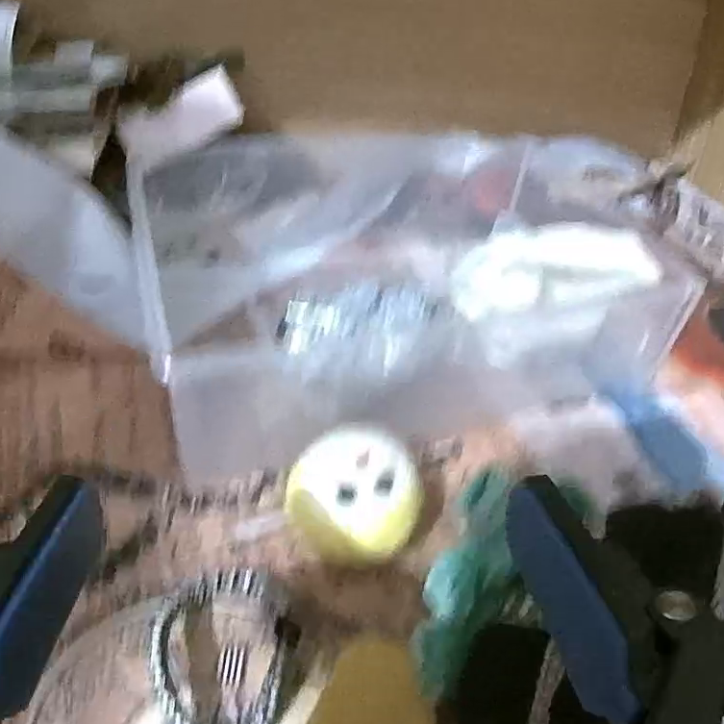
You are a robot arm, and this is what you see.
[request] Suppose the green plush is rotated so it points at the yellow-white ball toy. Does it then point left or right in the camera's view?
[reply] Left.
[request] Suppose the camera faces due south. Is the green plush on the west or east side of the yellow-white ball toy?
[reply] West.
